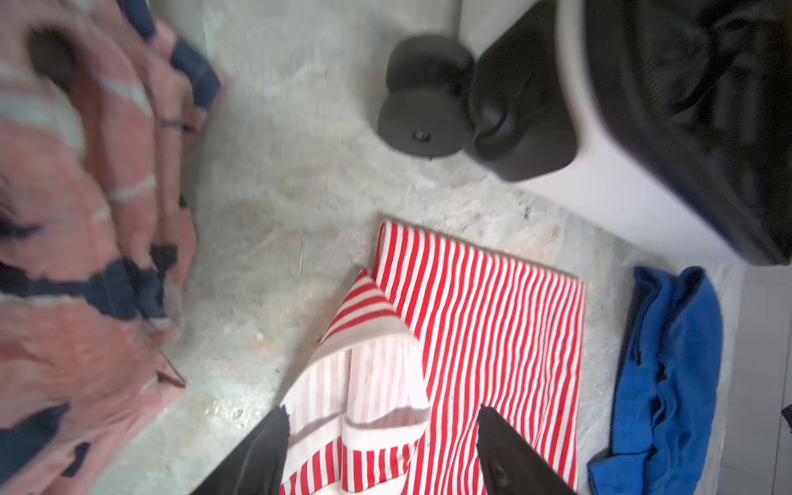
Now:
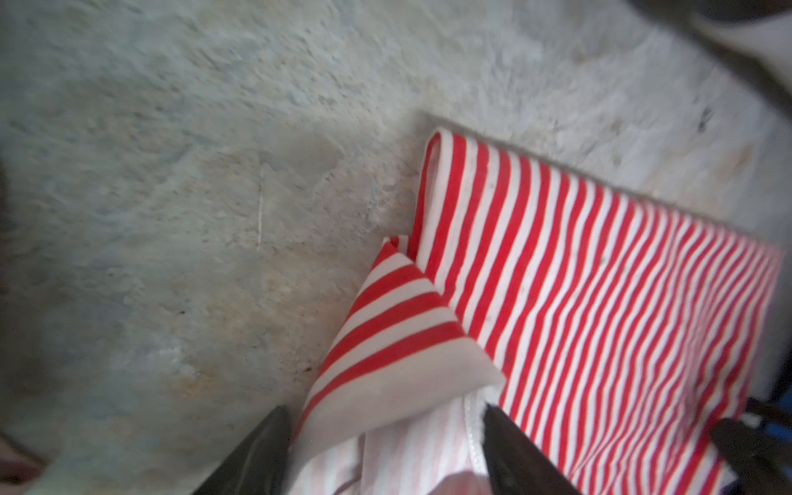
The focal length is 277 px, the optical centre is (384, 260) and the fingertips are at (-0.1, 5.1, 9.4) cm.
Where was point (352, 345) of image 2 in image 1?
[341, 316]
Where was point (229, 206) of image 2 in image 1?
[288, 253]
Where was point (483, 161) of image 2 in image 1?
[405, 235]
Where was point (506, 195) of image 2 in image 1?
[418, 250]
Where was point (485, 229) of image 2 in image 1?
[409, 267]
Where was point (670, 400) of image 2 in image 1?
[533, 374]
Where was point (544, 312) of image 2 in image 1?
[445, 312]
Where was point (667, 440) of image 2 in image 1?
[537, 402]
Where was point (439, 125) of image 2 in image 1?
[385, 217]
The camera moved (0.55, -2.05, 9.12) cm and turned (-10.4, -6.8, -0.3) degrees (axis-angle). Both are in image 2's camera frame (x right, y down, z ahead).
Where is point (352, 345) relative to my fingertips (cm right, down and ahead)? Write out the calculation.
Match in image 1: (341, 316)
Lens distortion: small
Without the rotation = (341, 316) rotated by (10.4, 6.8, 0.3) degrees = (375, 264)
Shift in y = 264 - 345 = -81 px
Pixels from centre = 264 - 260 = 4 px
Depth = (focal length · move down - pixels from centre · move ahead) / shift = (277 · (-2.05) - 4 · 9.12) / (-81) = (-567.85 - 36.48) / (-81) = -604.33 / (-81) = 7.5 cm
Right of the camera ≈ -0.9 cm
Down from the camera ≈ 2.1 cm
Offset = (right, down, depth) - fingertips = (-0.9, 2.1, 7.5) - (-0.1, 5.1, 9.4) = (-0.8, -3.0, -1.9) cm
Would the fingertips close on that exact spot? no
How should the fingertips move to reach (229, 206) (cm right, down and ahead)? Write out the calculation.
Match in image 1: (288, 253)
Lens distortion: small
Without the rotation = (288, 253) rotated by (10.4, 6.8, 0.3) degrees = (322, 203)
Shift in x = 322 - 229 = 93 px
Pixels from centre = 322 - 384 = -62 px
Depth = (focal length · move right - pixels from centre · move ahead) / shift = (277 · 0.55 - (-62) · 9.12) / 93 = (152.35 - (-565.44)) / 93 = 717.79 / 93 = 7.7 cm
Right of the camera = (x - centre x) · depth / focal length = (229 - 384) · 7.7 / 277 = -4.3 cm
Down from the camera = (y - centre y) · depth / focal length = (206 - 260) · 7.7 / 277 = -1.5 cm
Offset = (right, down, depth) - fingertips = (-4.3, -1.5, 7.7) - (-0.1, 5.1, 9.4) = (-4.2, -6.6, -1.7) cm
Would the fingertips close on that exact spot? no
